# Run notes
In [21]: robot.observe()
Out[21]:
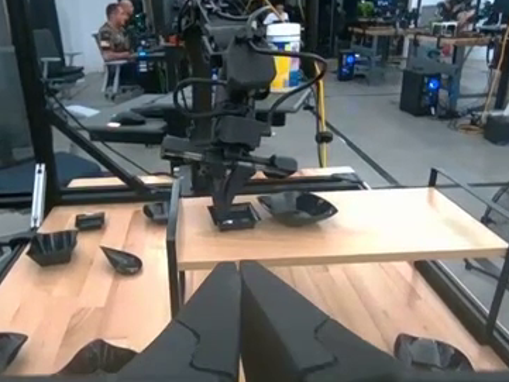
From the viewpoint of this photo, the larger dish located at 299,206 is 2.0 feet away.
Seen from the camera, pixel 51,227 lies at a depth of 3.0 feet.
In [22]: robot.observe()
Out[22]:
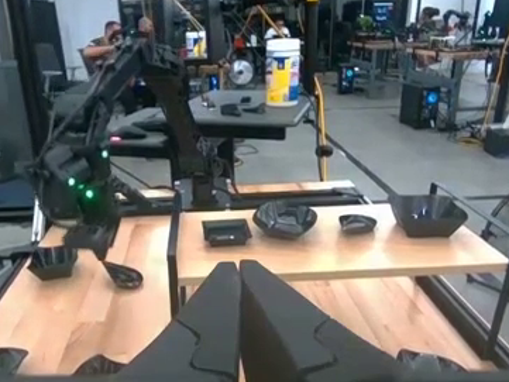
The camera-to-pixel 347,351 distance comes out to 0.2 feet.
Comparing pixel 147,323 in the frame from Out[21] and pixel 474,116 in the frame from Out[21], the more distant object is pixel 474,116 in the frame from Out[21].
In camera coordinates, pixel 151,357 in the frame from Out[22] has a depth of 0.2 feet.
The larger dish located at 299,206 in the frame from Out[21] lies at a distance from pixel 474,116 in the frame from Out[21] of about 14.4 feet.
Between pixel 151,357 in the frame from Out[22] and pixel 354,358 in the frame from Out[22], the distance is 0.1 feet.
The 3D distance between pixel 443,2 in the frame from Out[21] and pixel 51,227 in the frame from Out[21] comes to 17.0 feet.
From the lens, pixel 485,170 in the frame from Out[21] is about 11.5 feet away.
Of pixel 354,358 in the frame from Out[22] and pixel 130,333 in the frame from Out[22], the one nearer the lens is pixel 354,358 in the frame from Out[22].
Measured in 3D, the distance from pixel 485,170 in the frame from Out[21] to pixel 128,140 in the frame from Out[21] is 9.6 feet.
